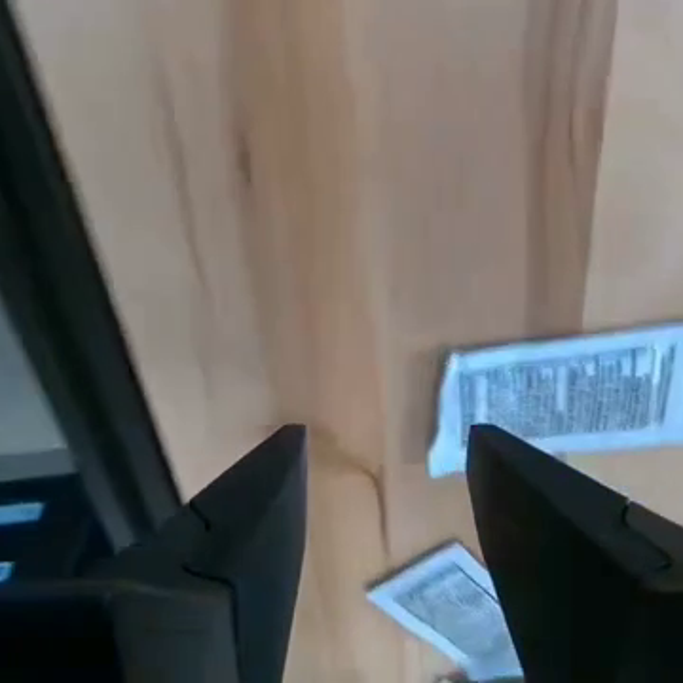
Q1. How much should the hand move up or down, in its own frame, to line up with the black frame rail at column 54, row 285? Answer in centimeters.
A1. It's 2.5 cm up.

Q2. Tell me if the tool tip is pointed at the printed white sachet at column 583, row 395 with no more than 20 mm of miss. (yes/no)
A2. no

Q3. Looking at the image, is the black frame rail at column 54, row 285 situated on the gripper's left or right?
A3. Hmm, left.

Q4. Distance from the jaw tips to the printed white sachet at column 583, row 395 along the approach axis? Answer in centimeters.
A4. Close to 2.9 cm.

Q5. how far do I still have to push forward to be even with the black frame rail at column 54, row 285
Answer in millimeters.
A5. The black frame rail at column 54, row 285: 18 mm.

